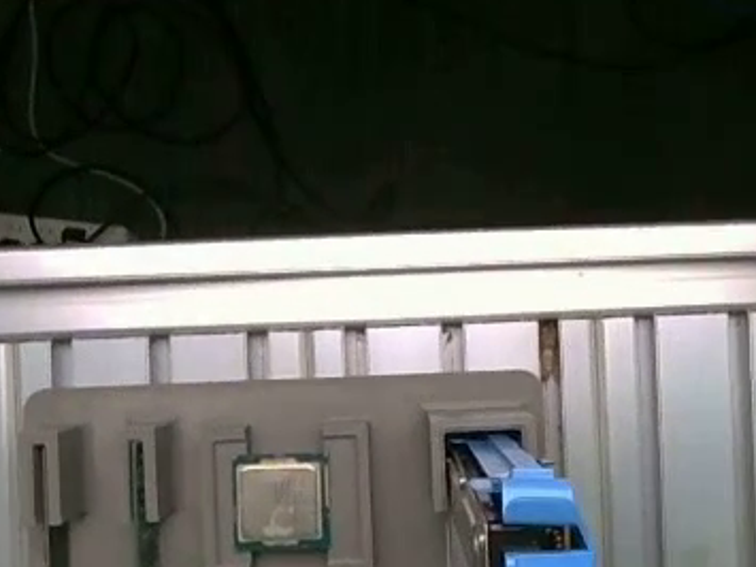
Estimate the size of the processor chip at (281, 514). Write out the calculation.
Actual size: about 3.6 cm
Endpoints: (281, 457), (281, 548)
Size in pixels = 548 - 457 = 91 px
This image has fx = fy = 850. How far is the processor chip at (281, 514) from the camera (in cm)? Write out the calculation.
Distance from the camera = focal length * actual size / size in pixels = 850 * 3.6 / 91 = 33.6 cm
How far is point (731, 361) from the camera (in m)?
0.352
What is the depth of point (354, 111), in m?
1.173
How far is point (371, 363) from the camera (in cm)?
34.4
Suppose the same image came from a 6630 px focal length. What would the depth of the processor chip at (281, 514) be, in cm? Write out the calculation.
Distance from the camera = focal length * actual size / size in pixels = 6630 * 3.6 / 91 = 262.3 cm
